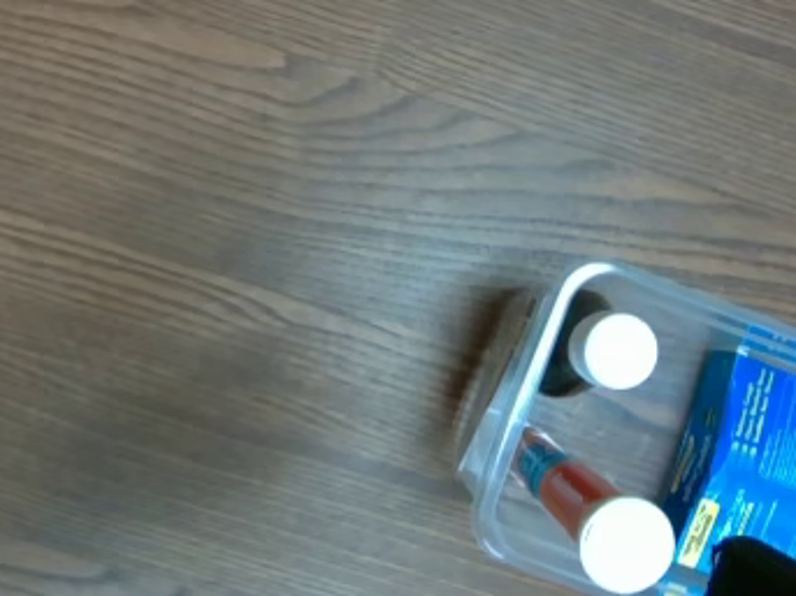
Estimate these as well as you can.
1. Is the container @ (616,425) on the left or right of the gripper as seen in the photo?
Right.
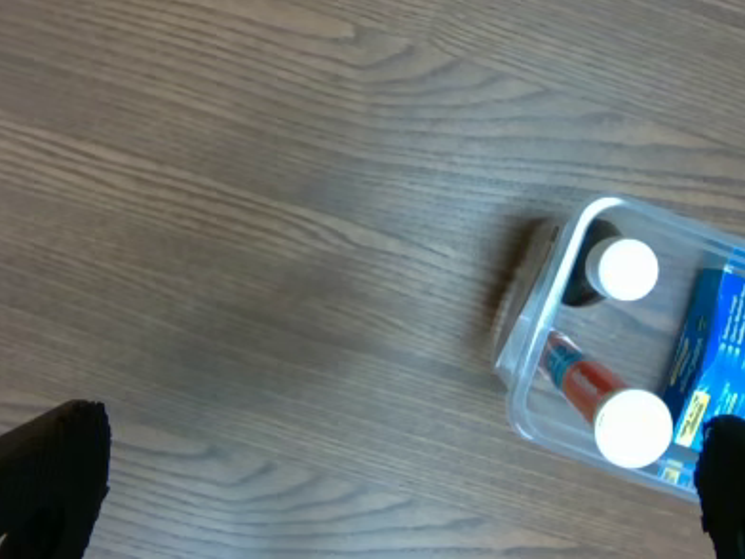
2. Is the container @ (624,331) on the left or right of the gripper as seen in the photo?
Right.
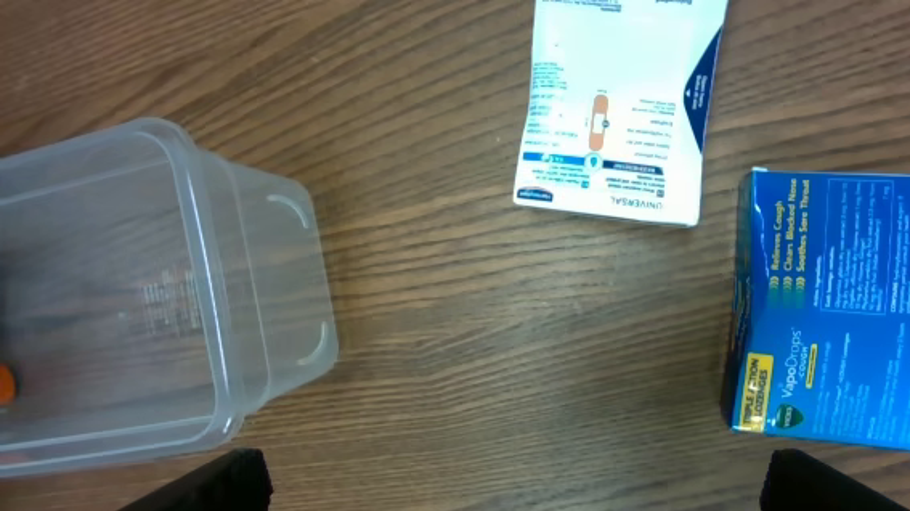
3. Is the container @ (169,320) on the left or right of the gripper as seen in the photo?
Left.
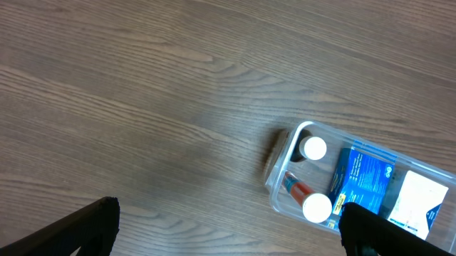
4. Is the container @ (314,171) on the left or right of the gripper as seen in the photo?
Right.
